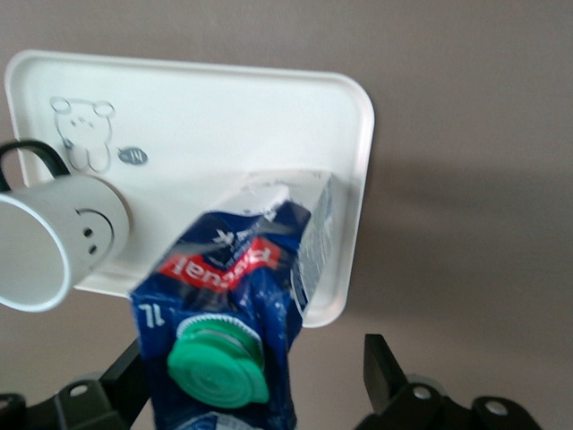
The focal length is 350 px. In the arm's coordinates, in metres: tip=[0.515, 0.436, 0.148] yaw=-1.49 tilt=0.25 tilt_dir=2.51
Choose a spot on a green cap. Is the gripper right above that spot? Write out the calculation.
Green cap: pixel (216, 360)
Where the gripper would land: (303, 233)
Offset right in the image ≈ -0.003 m
Offset up in the image ≈ 0.031 m (measured in the arm's xy plane; from this camera angle, the point appears below the landing spot)
Image right, in the arm's axes = (cos(yaw), sin(yaw)) = (cos(-1.49), sin(-1.49)) = (0.081, -0.997)
Image up, in the arm's axes = (-sin(yaw), cos(yaw)) = (0.997, 0.081)
Move = offset right × image right + offset up × image up = -0.003 × (0.081, -0.997) + 0.031 × (0.997, 0.081) = (0.031, 0.006) m
New position = tip + move = (0.515, 0.436) + (0.031, 0.006) = (0.546, 0.442) m
Distance to move = √(0.031² + 0.006²) = 0.032 m
Lined up (within 0.02 m)? 0.032 ≥ 0.02, so no
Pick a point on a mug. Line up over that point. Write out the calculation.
Mug: pixel (64, 224)
Where the gripper would land: (303, 233)
Offset right in the image ≈ -0.164 m
Offset up in the image ≈ 0.027 m
Image right, in the arm's axes = (cos(yaw), sin(yaw)) = (cos(-1.49), sin(-1.49)) = (0.081, -0.997)
Image up, in the arm's axes = (-sin(yaw), cos(yaw)) = (0.997, 0.081)
Move = offset right × image right + offset up × image up = -0.164 × (0.081, -0.997) + 0.027 × (0.997, 0.081) = (0.014, 0.166) m
New position = tip + move = (0.515, 0.436) + (0.014, 0.166) = (0.529, 0.602) m
Distance to move = √(0.014² + 0.166²) = 0.167 m
Lined up before moving (within 0.02 m)? 0.167 ≥ 0.02, so no
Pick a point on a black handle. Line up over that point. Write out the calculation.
Black handle: pixel (45, 151)
Where the gripper would land: (303, 233)
Offset right in the image ≈ -0.216 m
Offset up in the image ≈ 0.073 m
Image right, in the arm's axes = (cos(yaw), sin(yaw)) = (cos(-1.49), sin(-1.49)) = (0.081, -0.997)
Image up, in the arm's axes = (-sin(yaw), cos(yaw)) = (0.997, 0.081)
Move = offset right × image right + offset up × image up = -0.216 × (0.081, -0.997) + 0.073 × (0.997, 0.081) = (0.055, 0.221) m
New position = tip + move = (0.515, 0.436) + (0.055, 0.221) = (0.570, 0.657) m
Distance to move = √(0.055² + 0.221²) = 0.228 m
Lined up before moving (within 0.02 m)? 0.228 ≥ 0.02, so no
